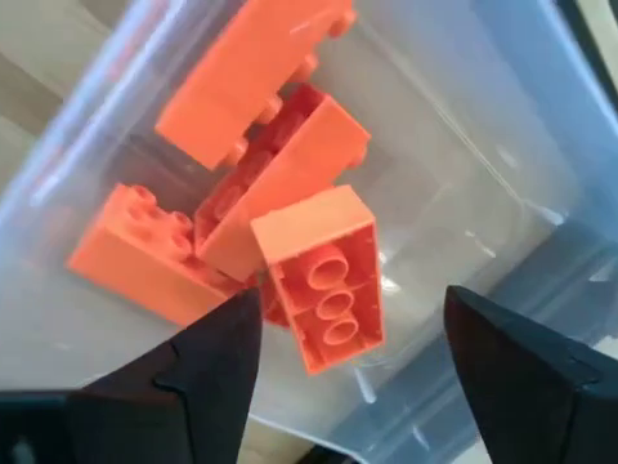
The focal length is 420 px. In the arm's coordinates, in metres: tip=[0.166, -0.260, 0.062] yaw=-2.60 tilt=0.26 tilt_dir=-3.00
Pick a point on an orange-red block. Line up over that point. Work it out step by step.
Orange-red block: pixel (134, 257)
Spot straight below the gripper: (340, 271)
Gap right in the picture: about -0.060 m
Gap up in the picture: about 0.002 m
Picture right, in the arm's axes = (cos(yaw), sin(yaw)) = (cos(-2.60), sin(-2.60)) = (-0.857, -0.516)
Picture up, in the arm's axes = (-sin(yaw), cos(yaw)) = (0.516, -0.857)
Move = gap right * picture right + gap up * picture up = -0.060 * (-0.857, -0.516) + 0.002 * (0.516, -0.857) = (0.052, 0.029) m
Goal = tip + move = (0.166, -0.260) + (0.052, 0.029) = (0.218, -0.231) m
Distance to move = sqrt(0.052^2 + 0.029^2) = 0.060 m
Already lined up (within 0.02 m)? 0.060 >= 0.02, so no
